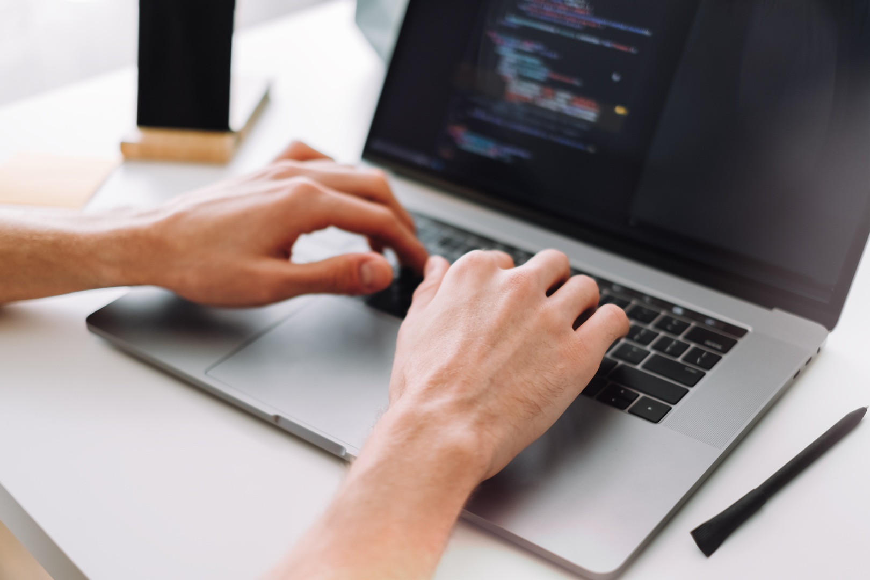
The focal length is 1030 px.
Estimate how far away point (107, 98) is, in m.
0.73
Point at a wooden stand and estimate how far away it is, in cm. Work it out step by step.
Location: (203, 140)
Endpoints: (124, 157), (267, 102)
Apparent size = √((267 - 124)² + (157 - 102)²) = 153 px
True size ≈ 9.7 cm
Distance = focal length · true size / apparent size = 1030 · 9.7 / 153 = 65.3 cm
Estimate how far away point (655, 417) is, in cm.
43.5
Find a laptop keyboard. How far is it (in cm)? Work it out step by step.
Location: (633, 357)
Endpoints: (398, 269), (709, 370)
Apparent size = √((709 - 398)² + (370 - 269)²) = 327 px
True size ≈ 15.1 cm
Distance = focal length · true size / apparent size = 1030 · 15.1 / 327 = 47.6 cm
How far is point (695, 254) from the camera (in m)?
0.53
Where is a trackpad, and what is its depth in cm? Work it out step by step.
Location: (320, 366)
Endpoints: (209, 375), (391, 361)
Apparent size = √((391 - 209)² + (375 - 361)²) = 183 px
True size ≈ 8.2 cm
Distance = focal length · true size / apparent size = 1030 · 8.2 / 183 = 46.2 cm
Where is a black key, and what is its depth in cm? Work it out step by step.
Location: (648, 384)
Endpoints: (613, 372), (683, 396)
Apparent size = √((683 - 613)² + (396 - 372)²) = 74 px
True size ≈ 3.3 cm
Distance = focal length · true size / apparent size = 1030 · 3.3 / 74 = 45.9 cm
